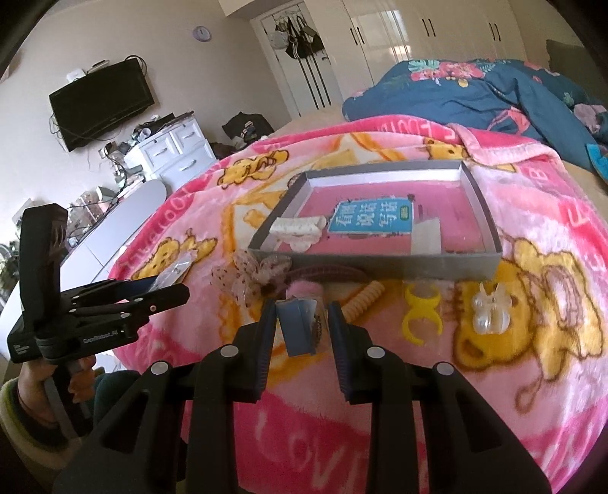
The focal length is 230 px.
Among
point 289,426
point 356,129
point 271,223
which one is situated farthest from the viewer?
point 356,129

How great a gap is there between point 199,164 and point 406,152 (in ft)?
4.810

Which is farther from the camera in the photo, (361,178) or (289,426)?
(361,178)

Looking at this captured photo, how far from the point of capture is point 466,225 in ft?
0.820

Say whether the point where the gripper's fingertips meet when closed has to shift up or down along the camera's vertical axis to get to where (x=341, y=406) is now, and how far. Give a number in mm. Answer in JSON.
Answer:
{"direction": "down", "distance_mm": 88}

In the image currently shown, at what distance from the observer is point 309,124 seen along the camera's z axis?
3.595 feet

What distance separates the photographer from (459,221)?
259mm

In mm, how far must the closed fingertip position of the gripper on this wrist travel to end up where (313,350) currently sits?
22

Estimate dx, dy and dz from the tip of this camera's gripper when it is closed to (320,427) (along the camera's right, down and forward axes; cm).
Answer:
(1.4, 10.4, 1.6)

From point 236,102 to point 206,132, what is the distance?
0.650 meters

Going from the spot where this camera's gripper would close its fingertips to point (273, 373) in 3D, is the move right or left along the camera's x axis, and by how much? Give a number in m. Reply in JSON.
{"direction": "left", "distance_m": 0.028}

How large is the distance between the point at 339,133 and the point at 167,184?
1181mm

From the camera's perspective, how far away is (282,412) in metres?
0.165

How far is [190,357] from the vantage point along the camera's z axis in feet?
0.761

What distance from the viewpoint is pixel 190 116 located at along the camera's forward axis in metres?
1.348

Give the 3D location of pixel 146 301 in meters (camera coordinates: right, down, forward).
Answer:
(-0.118, 0.040, 0.146)

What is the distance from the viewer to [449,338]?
16.4cm

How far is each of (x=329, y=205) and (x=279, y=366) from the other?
271 mm

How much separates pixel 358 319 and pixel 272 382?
0.101 metres

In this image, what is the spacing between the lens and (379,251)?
0.894 ft

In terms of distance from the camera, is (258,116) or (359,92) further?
(258,116)

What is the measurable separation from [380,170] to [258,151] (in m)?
0.494

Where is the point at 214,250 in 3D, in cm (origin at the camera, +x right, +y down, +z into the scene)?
(-15.7, 0.2, 39.9)

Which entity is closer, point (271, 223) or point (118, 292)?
point (118, 292)

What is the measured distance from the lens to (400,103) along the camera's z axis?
491 mm

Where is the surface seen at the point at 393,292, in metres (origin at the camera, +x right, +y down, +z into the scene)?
(0.093, 0.044, 0.224)

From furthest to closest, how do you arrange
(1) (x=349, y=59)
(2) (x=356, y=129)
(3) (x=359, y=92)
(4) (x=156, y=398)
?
(1) (x=349, y=59), (3) (x=359, y=92), (2) (x=356, y=129), (4) (x=156, y=398)
